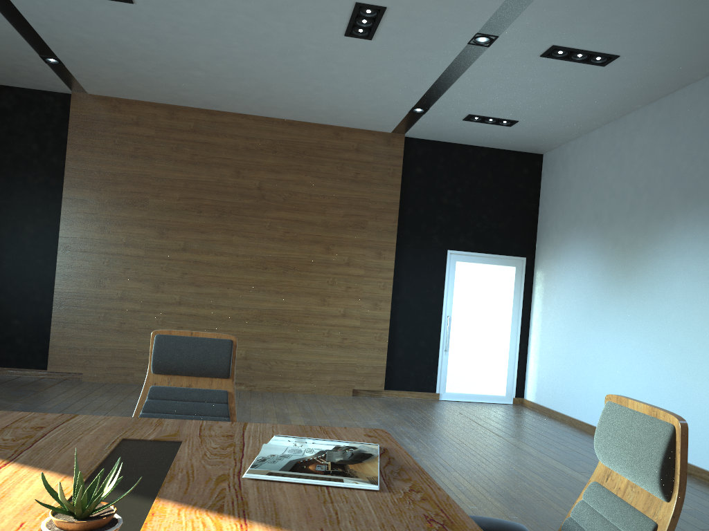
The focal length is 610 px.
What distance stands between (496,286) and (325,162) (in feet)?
10.0

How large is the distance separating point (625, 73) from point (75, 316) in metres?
6.95

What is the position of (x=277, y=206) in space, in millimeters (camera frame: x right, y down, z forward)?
(-1039, -1189, 8329)

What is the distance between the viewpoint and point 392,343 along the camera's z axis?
870 centimetres

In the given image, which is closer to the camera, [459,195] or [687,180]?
[687,180]

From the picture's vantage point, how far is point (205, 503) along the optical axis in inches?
59.8

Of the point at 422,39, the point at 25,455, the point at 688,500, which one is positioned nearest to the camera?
the point at 25,455

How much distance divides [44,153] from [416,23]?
532 centimetres

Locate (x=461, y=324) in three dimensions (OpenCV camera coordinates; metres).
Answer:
(1.55, 0.45, 8.89)

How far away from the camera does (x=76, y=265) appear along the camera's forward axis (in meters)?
7.91

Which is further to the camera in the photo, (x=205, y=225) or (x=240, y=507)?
(x=205, y=225)

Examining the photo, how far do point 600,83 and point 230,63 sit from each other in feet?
12.5

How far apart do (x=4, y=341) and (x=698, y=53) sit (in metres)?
8.34

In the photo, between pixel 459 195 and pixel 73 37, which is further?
pixel 459 195

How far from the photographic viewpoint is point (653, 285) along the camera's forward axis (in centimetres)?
632

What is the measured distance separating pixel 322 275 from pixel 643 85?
14.6 ft

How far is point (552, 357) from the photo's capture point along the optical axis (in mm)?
8288

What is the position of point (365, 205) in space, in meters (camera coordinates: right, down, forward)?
(0.15, -1.24, 8.53)

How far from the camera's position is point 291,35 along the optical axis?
5643 mm

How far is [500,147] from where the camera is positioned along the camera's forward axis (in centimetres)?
888

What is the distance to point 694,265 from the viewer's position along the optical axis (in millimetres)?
5750

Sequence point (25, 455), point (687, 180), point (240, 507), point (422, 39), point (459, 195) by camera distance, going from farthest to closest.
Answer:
point (459, 195) > point (687, 180) > point (422, 39) > point (25, 455) > point (240, 507)

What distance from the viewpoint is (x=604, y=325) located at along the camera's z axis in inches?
280
